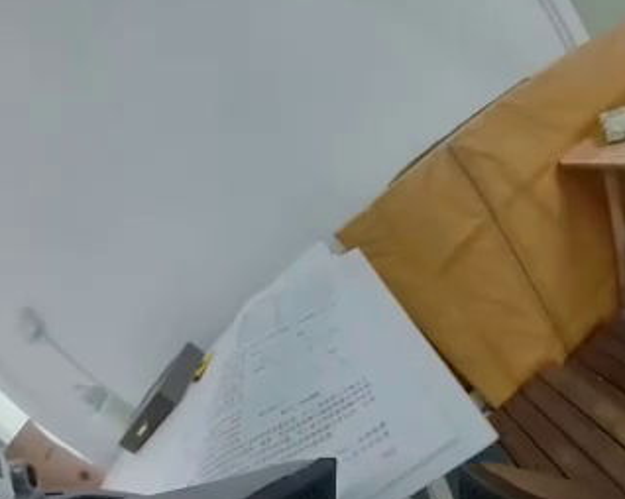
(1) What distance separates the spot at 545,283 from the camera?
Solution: Close to 755 millimetres.
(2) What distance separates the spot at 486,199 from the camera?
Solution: Close to 726 millimetres.
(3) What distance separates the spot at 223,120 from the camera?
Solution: Close to 740 millimetres.
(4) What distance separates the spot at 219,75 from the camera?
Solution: Close to 720 millimetres.
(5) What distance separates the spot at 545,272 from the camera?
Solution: Close to 751 millimetres.
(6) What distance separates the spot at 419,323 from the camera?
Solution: Close to 756 millimetres.
